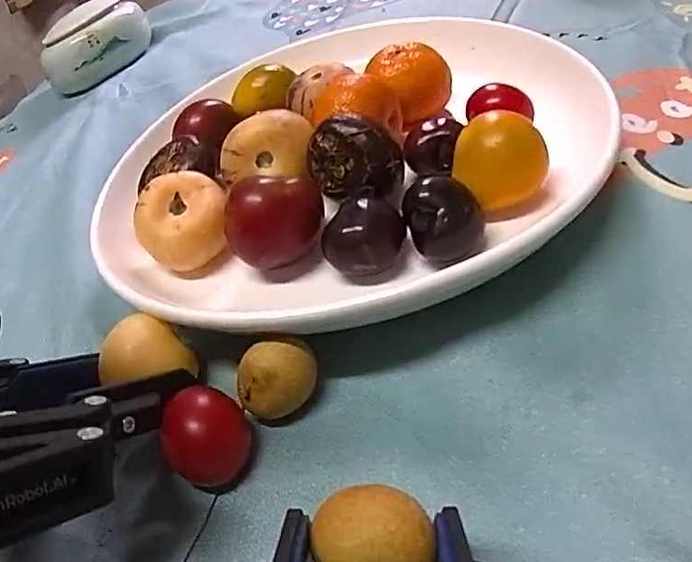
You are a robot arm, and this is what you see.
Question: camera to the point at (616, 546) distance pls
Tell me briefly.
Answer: Depth: 0.125 m.

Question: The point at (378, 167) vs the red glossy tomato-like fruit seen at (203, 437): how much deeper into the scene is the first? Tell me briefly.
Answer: Looks like 0.056 m.

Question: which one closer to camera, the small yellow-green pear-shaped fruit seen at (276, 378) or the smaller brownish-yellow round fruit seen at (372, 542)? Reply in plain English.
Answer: The smaller brownish-yellow round fruit, by the look of it.

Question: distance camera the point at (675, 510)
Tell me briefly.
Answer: Roughly 0.125 m.

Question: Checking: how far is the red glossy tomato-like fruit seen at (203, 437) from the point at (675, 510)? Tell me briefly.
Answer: Just about 0.143 m.

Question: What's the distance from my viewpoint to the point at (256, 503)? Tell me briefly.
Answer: About 0.167 m from the camera.

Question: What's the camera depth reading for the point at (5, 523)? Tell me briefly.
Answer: Looks like 0.098 m.

